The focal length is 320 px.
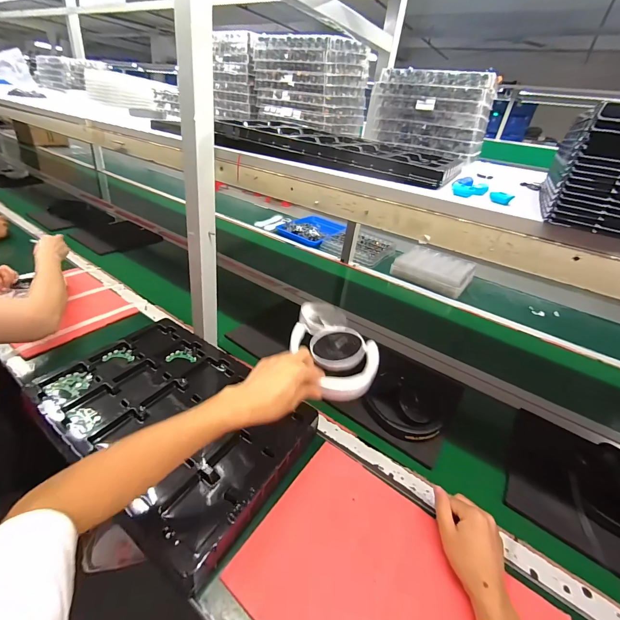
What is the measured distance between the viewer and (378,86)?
0.757 metres

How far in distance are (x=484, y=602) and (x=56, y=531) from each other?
0.486m

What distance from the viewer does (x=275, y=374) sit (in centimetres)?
45.0

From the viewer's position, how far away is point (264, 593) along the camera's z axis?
43.6 centimetres

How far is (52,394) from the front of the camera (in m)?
0.568

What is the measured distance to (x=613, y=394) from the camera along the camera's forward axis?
3.951ft

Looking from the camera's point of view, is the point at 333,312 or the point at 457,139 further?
the point at 457,139

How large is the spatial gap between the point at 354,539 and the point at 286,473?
0.131 meters

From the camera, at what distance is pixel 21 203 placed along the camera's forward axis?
1.665 metres

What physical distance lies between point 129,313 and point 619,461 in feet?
3.605

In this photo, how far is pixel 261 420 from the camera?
430 millimetres

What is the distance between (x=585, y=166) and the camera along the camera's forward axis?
12.38 inches

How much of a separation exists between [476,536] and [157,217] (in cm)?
269.5

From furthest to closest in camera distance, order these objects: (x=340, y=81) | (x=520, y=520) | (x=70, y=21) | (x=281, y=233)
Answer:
(x=70, y=21) → (x=281, y=233) → (x=340, y=81) → (x=520, y=520)

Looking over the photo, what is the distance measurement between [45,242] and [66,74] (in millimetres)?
1296

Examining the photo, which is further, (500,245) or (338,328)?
(338,328)

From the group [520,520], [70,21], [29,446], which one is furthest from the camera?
[70,21]

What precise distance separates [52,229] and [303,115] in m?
1.150

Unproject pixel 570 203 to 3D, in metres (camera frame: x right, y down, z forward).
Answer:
(0.261, -0.109, 0.327)

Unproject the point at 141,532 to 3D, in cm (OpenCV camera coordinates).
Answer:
(-23.6, 30.7, 45.8)

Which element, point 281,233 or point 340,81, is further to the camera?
point 281,233

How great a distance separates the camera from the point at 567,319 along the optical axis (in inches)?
52.29

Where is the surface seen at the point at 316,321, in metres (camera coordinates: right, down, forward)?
(0.012, 0.019, 0.642)
